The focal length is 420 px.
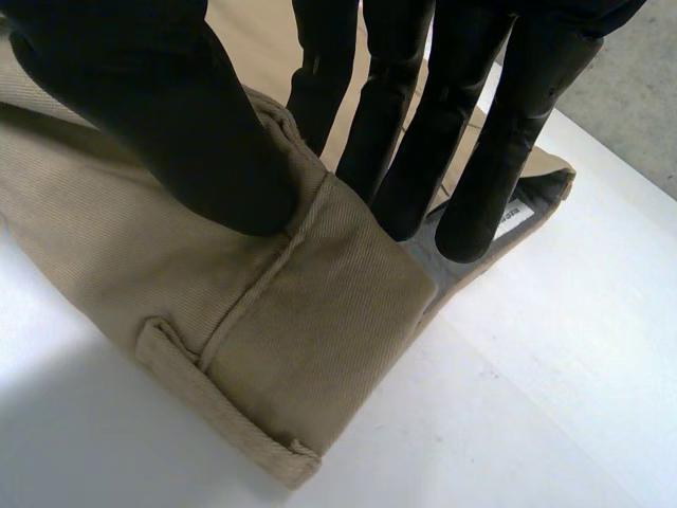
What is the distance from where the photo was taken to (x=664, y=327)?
0.30 metres

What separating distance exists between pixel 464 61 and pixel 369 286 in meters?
0.07

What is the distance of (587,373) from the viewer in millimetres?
223

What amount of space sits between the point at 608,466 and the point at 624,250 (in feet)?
0.78

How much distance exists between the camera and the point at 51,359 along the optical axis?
0.12m

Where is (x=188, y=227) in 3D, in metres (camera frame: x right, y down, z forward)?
(-0.042, -0.007, 0.120)

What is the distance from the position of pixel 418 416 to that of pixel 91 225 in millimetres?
132

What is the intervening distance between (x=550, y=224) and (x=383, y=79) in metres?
0.24

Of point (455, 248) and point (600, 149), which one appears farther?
point (600, 149)

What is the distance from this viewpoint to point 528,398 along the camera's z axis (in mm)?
192

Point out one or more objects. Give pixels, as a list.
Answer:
- waistband [318, 316]
- white label [515, 216]

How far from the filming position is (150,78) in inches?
2.39

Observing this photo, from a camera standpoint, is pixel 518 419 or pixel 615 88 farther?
pixel 615 88

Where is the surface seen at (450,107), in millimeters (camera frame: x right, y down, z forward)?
(34, -43, 124)

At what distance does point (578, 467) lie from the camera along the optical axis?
18.0cm

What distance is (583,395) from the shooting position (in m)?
0.21

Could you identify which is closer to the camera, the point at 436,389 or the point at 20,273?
the point at 20,273

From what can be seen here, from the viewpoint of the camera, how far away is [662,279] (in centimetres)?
35.3
